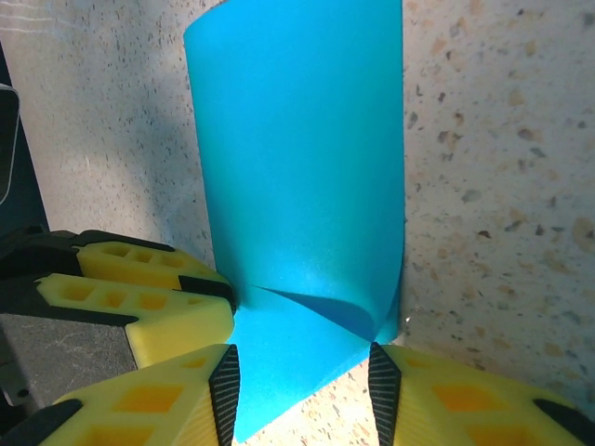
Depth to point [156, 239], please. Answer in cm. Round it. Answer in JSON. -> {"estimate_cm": 22}
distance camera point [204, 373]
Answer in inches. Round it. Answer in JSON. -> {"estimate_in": 3}
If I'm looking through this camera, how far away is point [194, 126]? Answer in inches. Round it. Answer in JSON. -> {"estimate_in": 6}
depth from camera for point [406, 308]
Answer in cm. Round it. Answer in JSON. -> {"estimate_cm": 9}
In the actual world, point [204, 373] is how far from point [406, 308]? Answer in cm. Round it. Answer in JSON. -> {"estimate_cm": 5}
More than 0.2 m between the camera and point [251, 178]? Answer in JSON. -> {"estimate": false}
